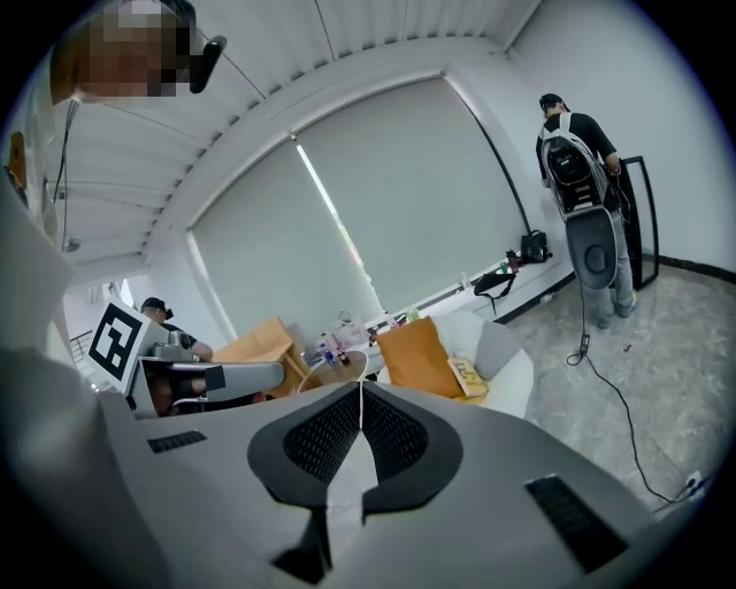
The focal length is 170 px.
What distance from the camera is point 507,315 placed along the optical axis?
1.371 meters

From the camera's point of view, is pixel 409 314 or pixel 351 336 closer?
pixel 409 314

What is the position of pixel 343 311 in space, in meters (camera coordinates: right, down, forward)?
(-0.201, 0.177, 1.685)

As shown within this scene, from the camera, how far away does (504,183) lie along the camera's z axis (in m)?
1.282

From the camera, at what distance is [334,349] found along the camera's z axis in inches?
62.35

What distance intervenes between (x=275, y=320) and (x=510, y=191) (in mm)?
2667

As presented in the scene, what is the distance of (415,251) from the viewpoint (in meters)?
1.511

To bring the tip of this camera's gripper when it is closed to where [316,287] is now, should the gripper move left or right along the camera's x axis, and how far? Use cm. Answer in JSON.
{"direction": "left", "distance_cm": 44.8}

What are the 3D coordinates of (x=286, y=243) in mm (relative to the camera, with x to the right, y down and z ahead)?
(-742, -482, 1560)

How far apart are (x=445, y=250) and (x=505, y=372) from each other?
112.9 cm

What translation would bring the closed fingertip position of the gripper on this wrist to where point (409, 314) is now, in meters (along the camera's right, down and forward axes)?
(0.409, 0.134, 1.361)

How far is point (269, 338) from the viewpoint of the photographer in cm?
154.8

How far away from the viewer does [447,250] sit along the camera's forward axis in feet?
4.886

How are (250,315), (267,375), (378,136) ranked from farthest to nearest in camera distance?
(250,315) → (378,136) → (267,375)

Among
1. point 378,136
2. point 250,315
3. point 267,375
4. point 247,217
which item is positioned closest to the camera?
point 267,375

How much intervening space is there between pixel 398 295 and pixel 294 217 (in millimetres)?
1226

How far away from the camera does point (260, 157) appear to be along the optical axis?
1344 mm

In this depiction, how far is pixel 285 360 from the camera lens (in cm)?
144.8

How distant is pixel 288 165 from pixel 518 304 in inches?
101.85

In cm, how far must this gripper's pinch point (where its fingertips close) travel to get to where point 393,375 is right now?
93.5

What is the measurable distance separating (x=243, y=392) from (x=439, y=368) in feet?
3.157

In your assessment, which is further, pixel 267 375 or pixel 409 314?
pixel 409 314

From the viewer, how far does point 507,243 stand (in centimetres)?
142.4

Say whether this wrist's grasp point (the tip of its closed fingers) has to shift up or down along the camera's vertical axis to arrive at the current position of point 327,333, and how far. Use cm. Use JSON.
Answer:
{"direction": "down", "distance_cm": 31.9}

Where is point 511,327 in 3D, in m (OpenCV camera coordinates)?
(1.372, 0.318, 1.312)

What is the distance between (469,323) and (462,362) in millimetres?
249
